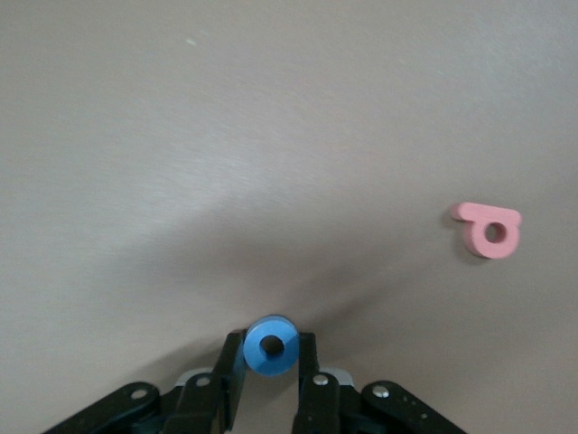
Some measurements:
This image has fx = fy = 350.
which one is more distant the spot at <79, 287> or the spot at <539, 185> spot at <539, 185>
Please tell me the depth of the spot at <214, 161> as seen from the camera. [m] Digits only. 0.160
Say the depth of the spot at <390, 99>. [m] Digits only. 0.169
